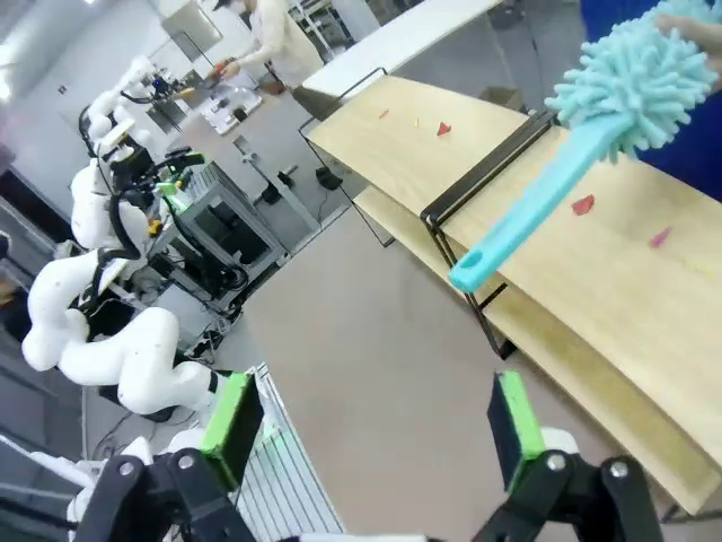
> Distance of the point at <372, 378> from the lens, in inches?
Around 30.4 in.
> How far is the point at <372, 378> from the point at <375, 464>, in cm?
Around 17.0 cm.
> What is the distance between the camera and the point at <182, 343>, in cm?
Around 248.5 cm.
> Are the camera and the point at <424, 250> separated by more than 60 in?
No.
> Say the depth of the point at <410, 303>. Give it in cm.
Around 82.8 cm.
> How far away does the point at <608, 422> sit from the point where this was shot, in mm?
Around 380 mm.
